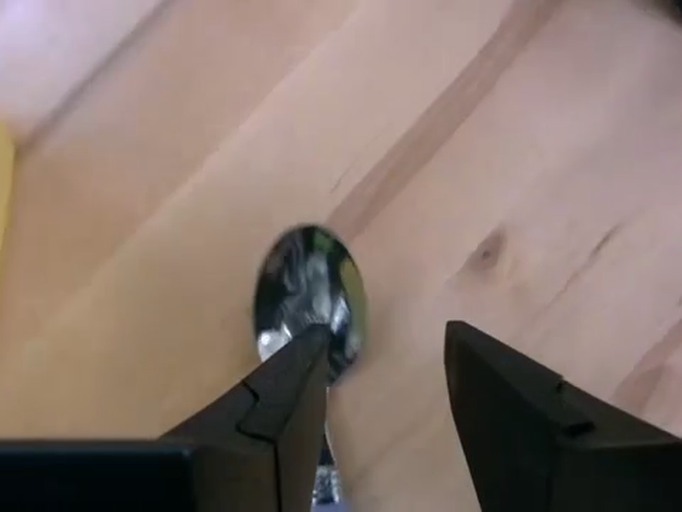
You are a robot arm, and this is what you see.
[request] From this vantage point, how far off is the spot at column 655, row 152? Roughly is fine.
[reply] Maybe 149 mm.
[request] Based on this photo, what's the distance between the spot at column 480, row 394 and the spot at column 655, row 152? Roughly is fine.
[reply] Looks like 118 mm.
[request] Judging from the image, how far is the spot at column 451, row 297 from the spot at column 533, row 414? Roughly is fine.
[reply] roughly 78 mm
